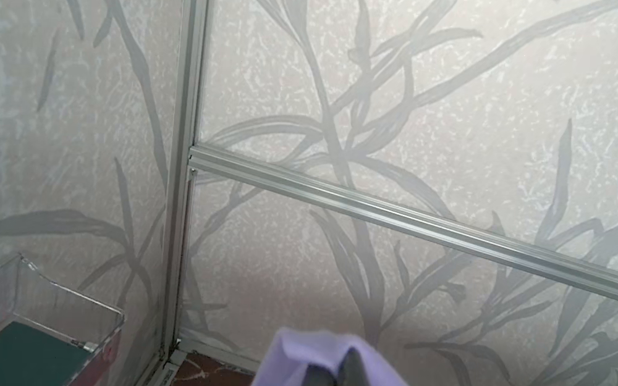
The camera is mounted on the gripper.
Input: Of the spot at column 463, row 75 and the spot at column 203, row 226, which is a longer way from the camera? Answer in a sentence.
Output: That would be the spot at column 203, row 226.
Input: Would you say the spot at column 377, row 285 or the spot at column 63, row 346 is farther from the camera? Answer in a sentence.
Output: The spot at column 377, row 285 is more distant.
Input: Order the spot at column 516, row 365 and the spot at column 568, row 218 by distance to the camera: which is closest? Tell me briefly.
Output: Should be the spot at column 568, row 218.
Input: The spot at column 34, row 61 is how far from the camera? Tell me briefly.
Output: 15.3 in.
